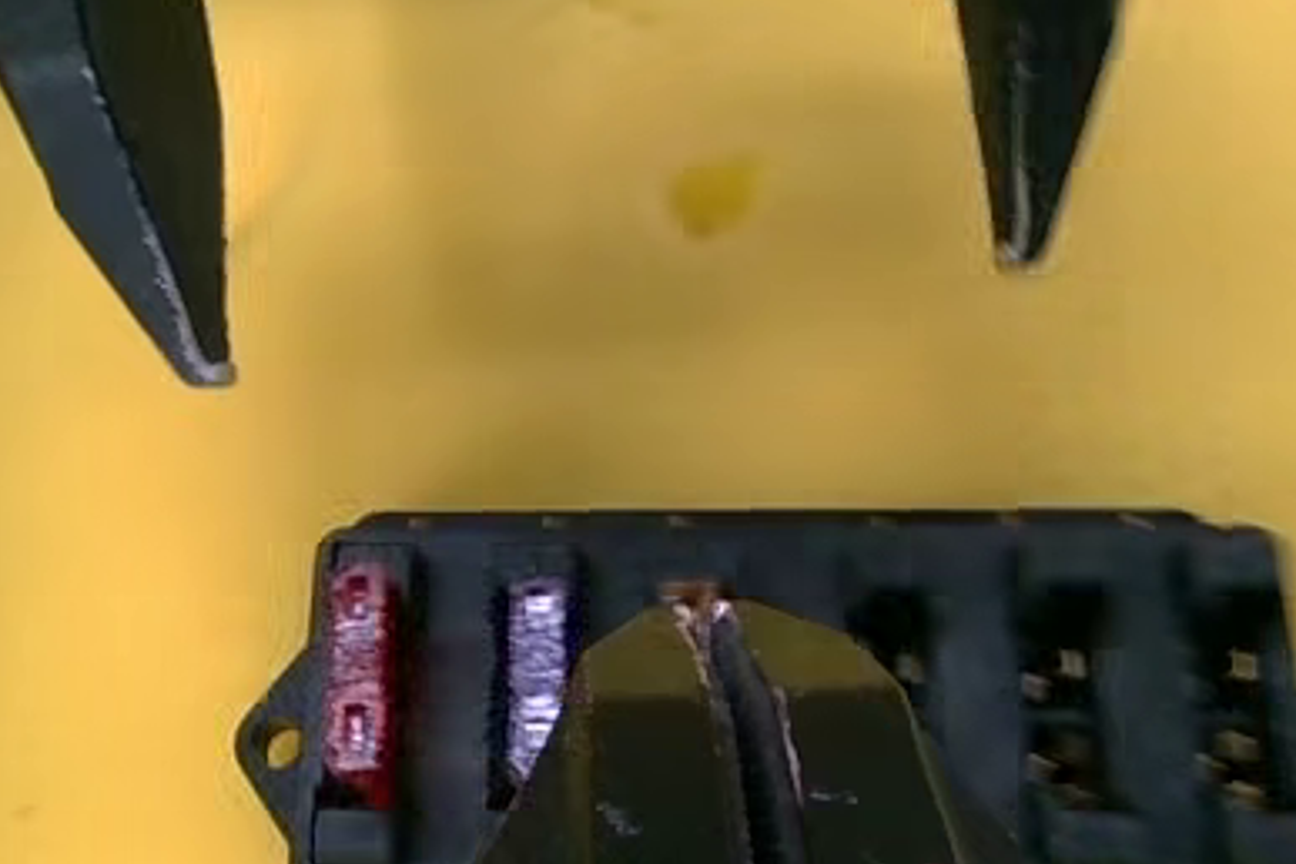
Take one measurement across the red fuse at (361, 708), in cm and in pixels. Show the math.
Real size ≈ 2.1 cm
Opposite edges: (361, 564), (361, 802)
Size in pixels = 802 - 564 = 238 px
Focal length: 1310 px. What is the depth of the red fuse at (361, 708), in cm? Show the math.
Depth = focal length * real size / size in pixels = 1310 * 2.1 / 238 = 11.6 cm
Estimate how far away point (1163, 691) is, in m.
0.11
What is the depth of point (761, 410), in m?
0.15
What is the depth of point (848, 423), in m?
0.15
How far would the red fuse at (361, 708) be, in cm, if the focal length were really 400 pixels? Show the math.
Depth = focal length * real size / size in pixels = 400 * 2.1 / 238 = 3.5 cm
